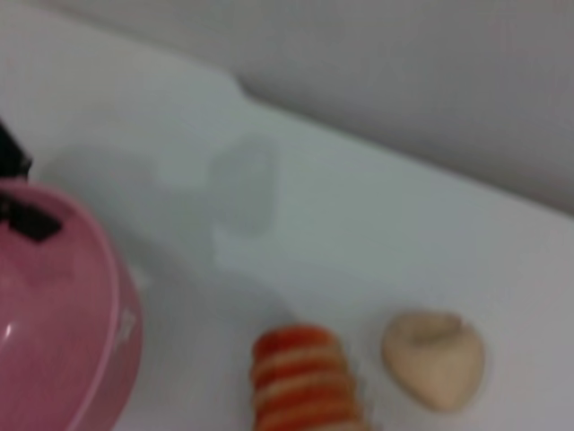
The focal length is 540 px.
further back: pixel (126, 245) or pixel (407, 304): pixel (126, 245)
pixel (171, 270) depth estimate: 41 cm
pixel (543, 371) ↔ pixel (171, 270) distance: 26 cm
pixel (305, 142) camera range: 48 cm
pixel (292, 239) or pixel (543, 371) nearer camera: pixel (543, 371)
pixel (332, 303) depth from viewpoint: 38 cm
